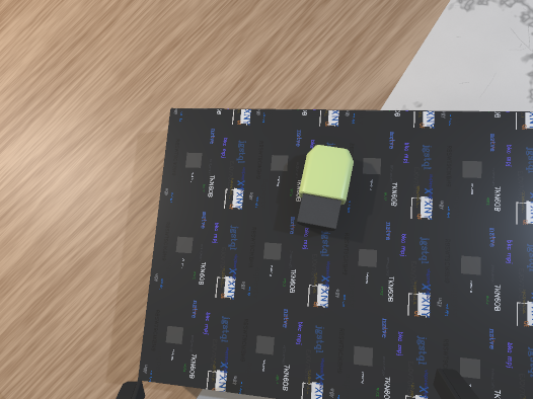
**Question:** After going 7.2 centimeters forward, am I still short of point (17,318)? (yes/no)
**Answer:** Yes.

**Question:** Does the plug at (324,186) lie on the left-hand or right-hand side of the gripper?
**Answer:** Aligning the TCP with the plug at (324,186) requires a shift to the right.

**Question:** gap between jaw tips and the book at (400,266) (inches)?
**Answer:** The distance separating the book at (400,266) from the fingertips is 4.3 inches.

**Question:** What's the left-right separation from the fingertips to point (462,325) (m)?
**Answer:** Measured sideways from the fingers, the position of point (462,325) is 0.099 meters right.

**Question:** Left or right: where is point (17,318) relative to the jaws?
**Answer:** Relative to the end effector, point (17,318) falls on the left.

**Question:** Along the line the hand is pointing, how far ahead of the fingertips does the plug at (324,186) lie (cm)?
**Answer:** The gripper's remaining advance to be level with the plug at (324,186) is 10.0 centimeters.

